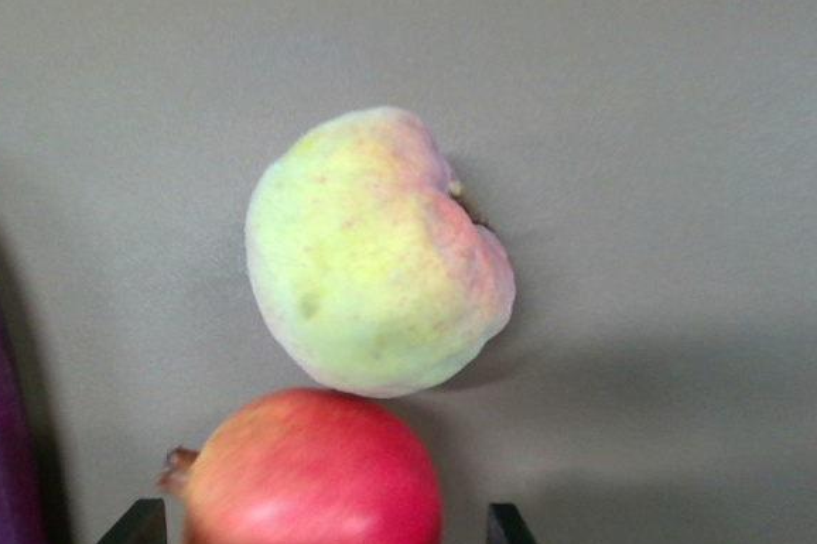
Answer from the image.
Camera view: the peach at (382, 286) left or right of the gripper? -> Right
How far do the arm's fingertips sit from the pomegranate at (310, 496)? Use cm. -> 3.1 centimetres
